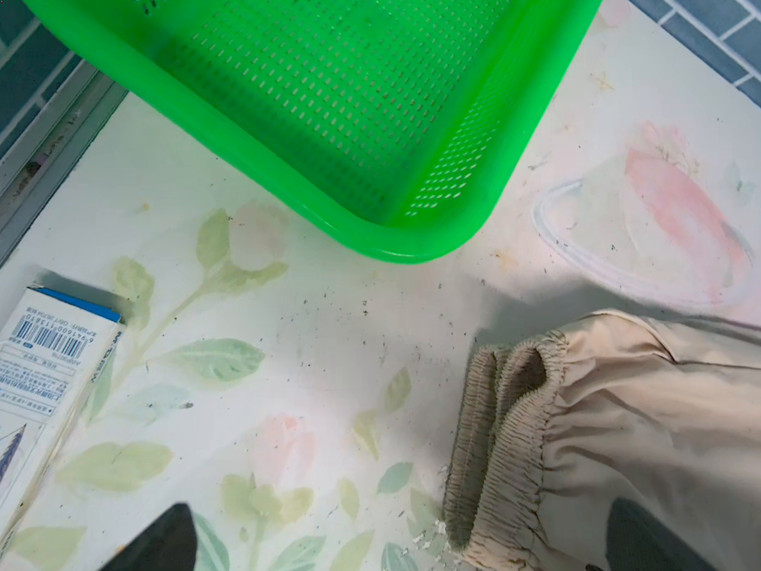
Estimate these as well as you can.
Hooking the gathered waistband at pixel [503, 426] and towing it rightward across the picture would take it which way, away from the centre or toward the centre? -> Away from the centre
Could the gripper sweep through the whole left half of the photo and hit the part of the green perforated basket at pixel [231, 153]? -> Yes
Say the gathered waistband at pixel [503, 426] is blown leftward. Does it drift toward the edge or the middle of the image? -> The middle
